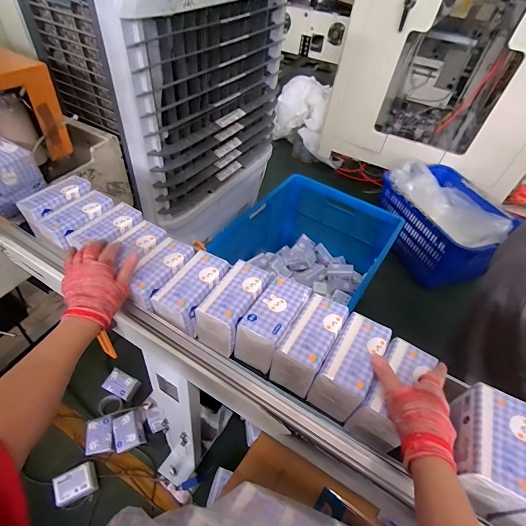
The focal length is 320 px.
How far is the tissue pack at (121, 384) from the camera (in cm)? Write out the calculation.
Edge pixels: (106, 377), (135, 393)
True span ≈ 13.3 cm
Span in the image = sqrt((135 - 106)^2 + (393 - 377)^2) = 33 px
Depth = focal length * true span / span in the image = 320 * 13.3 / 33 = 129.0 cm
